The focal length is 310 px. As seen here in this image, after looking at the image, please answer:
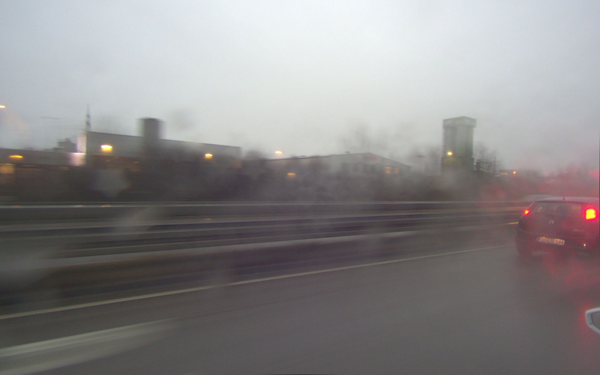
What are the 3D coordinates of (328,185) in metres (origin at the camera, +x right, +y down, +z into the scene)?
(2.16, -0.35, 24.96)

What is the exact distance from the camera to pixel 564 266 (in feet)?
18.2

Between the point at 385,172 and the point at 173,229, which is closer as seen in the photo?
the point at 173,229

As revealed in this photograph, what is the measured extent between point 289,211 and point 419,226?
3880mm

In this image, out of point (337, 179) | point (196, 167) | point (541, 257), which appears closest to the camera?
point (541, 257)

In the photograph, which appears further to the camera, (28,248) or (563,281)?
(563,281)

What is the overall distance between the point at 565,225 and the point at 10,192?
2128 cm

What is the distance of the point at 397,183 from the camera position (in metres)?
30.8

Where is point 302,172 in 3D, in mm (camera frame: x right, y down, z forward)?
(42, -1256, 24112)

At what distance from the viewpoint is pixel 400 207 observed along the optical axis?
855 centimetres

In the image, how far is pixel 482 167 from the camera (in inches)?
1715

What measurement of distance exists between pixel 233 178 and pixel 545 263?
58.9ft

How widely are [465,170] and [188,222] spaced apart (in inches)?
1788

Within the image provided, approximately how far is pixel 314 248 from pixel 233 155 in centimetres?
1887

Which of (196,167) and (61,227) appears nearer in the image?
(61,227)

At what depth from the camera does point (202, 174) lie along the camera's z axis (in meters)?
19.8

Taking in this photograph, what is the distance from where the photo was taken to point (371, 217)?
26.7ft

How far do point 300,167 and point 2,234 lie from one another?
19932 millimetres

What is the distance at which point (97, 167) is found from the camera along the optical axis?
55.9 feet

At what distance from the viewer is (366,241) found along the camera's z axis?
8.15 m

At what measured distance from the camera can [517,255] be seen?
19.4 feet

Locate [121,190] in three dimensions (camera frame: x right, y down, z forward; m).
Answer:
(-10.54, 0.04, 17.92)

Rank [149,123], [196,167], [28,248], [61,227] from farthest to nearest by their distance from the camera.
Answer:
[149,123] → [196,167] → [61,227] → [28,248]
